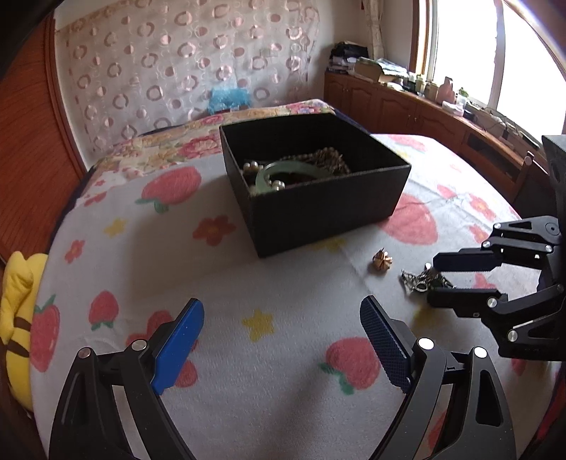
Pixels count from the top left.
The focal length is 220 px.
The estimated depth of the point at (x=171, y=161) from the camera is 32 inches.
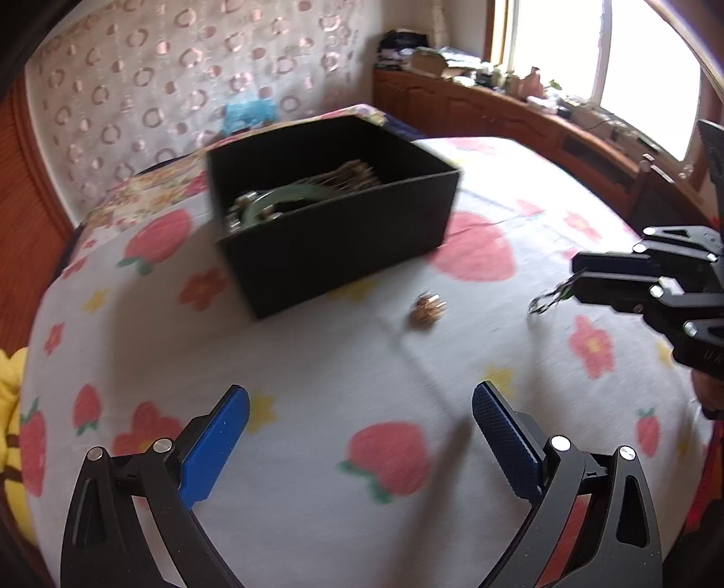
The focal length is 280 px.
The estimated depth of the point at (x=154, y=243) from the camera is 7 inches.
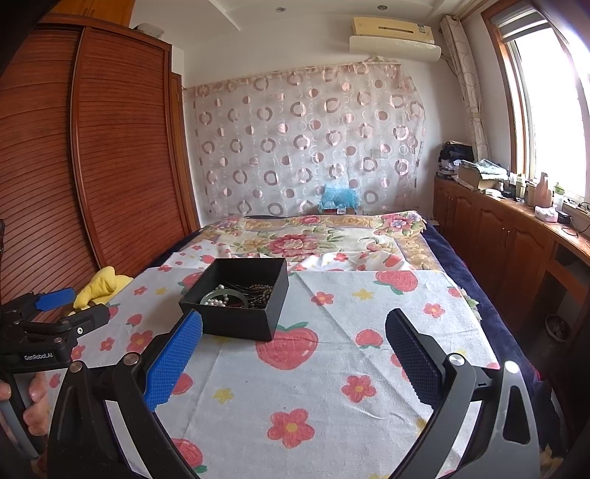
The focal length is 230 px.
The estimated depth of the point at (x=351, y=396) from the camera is 8 inches.
